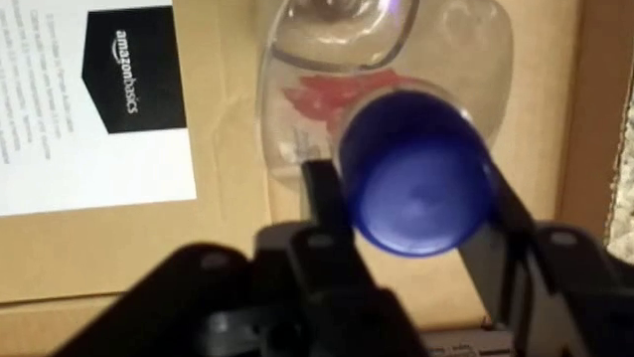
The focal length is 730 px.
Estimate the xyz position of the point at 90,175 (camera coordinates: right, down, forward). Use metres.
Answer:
(-0.100, -0.001, 0.318)

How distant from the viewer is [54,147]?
310 mm

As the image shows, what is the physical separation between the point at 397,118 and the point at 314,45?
0.047 metres

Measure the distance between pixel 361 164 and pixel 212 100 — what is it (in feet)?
0.552

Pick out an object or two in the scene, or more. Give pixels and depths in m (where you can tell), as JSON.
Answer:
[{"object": "cardboard tray", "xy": [591, 150], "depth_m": 0.346}, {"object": "clear bottle", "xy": [457, 26]}]

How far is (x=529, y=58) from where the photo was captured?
13.57 inches

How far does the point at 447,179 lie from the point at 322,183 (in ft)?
0.085

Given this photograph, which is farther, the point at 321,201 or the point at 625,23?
the point at 625,23

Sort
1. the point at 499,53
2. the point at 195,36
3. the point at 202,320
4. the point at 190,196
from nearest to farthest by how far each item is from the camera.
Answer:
the point at 202,320 < the point at 499,53 < the point at 195,36 < the point at 190,196

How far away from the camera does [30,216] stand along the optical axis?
0.323 m

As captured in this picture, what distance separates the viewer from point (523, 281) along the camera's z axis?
0.447 ft

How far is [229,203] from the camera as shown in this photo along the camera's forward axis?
1.091ft

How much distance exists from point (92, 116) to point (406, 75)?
0.165m

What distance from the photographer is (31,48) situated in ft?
0.946

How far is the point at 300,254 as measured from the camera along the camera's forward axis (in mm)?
125

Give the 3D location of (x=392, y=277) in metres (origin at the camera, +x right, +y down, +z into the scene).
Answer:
(0.039, 0.052, 0.393)

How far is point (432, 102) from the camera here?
0.528 ft

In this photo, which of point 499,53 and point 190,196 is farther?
point 190,196
